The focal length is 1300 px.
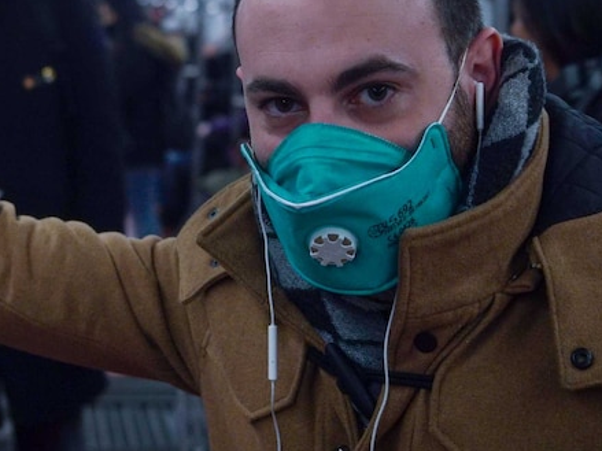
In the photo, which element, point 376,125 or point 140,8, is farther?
point 140,8

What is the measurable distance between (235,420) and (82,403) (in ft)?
5.63

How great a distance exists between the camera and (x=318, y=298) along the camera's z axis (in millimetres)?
1498

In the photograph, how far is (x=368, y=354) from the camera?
1.47m

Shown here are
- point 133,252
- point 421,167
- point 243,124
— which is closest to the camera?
point 421,167

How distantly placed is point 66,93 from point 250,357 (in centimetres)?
193

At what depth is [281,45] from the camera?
4.70ft

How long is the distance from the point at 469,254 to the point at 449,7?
0.29m

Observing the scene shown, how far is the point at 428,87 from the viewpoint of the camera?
4.71 feet

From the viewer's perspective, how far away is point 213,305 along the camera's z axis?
1.61 meters

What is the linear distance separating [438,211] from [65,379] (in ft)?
6.23

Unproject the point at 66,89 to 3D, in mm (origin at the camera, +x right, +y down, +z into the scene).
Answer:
(-609, -353, 3331)

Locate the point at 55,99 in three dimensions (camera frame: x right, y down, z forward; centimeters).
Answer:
(-63, -33, 331)

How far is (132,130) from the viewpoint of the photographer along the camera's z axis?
8485mm

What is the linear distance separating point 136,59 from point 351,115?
7214mm

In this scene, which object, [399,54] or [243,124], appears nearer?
[399,54]

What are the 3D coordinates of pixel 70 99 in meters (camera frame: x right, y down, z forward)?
(-0.60, -0.33, 3.34)

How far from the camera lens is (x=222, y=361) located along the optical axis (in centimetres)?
157

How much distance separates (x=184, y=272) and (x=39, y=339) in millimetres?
205

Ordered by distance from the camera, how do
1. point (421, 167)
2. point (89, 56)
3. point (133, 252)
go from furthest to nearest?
point (89, 56) → point (133, 252) → point (421, 167)

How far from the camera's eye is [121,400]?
6056 mm

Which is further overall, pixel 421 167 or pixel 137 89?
pixel 137 89

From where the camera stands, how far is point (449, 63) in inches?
57.8
